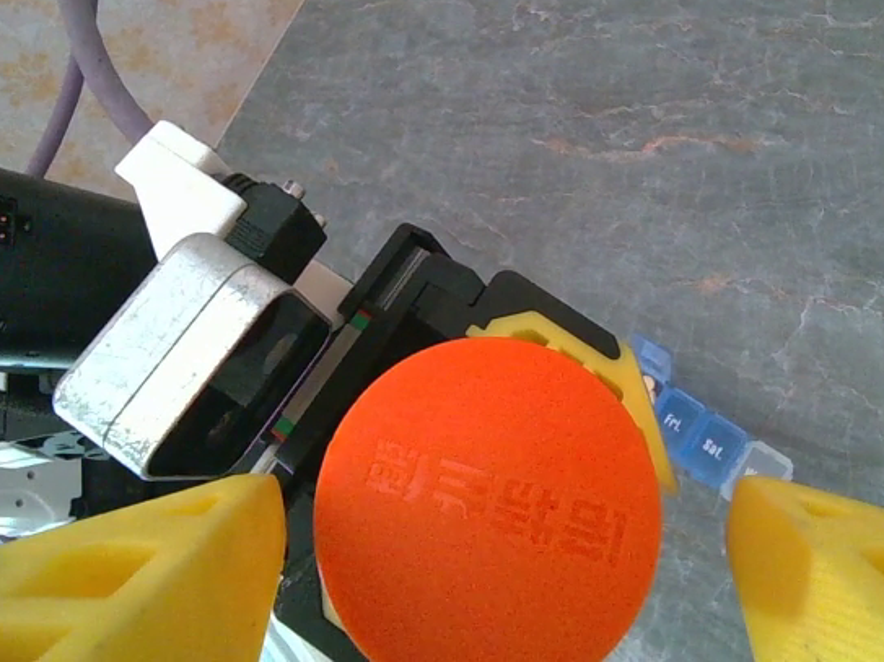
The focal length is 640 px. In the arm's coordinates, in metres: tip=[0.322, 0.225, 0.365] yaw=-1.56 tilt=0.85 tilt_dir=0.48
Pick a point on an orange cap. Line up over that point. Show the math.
Orange cap: pixel (487, 516)
Going straight down, the gripper lands at: (507, 505)
Gap right in the picture ≈ 0.001 m
Gap up in the picture ≈ -0.001 m
Picture right, in the arm's axes = (cos(yaw), sin(yaw)) = (cos(-1.56), sin(-1.56)) = (0.011, -1.000)
Picture up, in the arm's axes = (-sin(yaw), cos(yaw)) = (1.000, 0.011)
Move = gap right · picture right + gap up · picture up = 0.001 · (0.011, -1.000) + (-0.001) · (1.000, 0.011) = (-0.001, -0.001) m
Target = tip + move = (0.322, 0.225) + (-0.001, -0.001) = (0.321, 0.224) m
Distance to move = √((-0.001)² + (-0.001)²) = 0.001 m
Already lined up (within 0.02 m)? 0.001 < 0.02, so yes
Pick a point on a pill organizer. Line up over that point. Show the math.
Pill organizer: pixel (702, 431)
Going straight down, the gripper lands at: (507, 505)
Gap right in the picture ≈ -0.031 m (measured in the arm's xy plane; from this camera angle, the point appears right of the landing spot)
Gap up in the picture ≈ 0.019 m
Picture right, in the arm's axes = (cos(yaw), sin(yaw)) = (cos(-1.56), sin(-1.56)) = (0.011, -1.000)
Picture up, in the arm's axes = (-sin(yaw), cos(yaw)) = (1.000, 0.011)
Move = gap right · picture right + gap up · picture up = -0.031 · (0.011, -1.000) + 0.019 · (1.000, 0.011) = (0.019, 0.031) m
Target = tip + move = (0.322, 0.225) + (0.019, 0.031) = (0.341, 0.256) m
Distance to move = √(0.019² + 0.031²) = 0.036 m
Already lined up (within 0.02 m)? 0.036 ≥ 0.02, so no
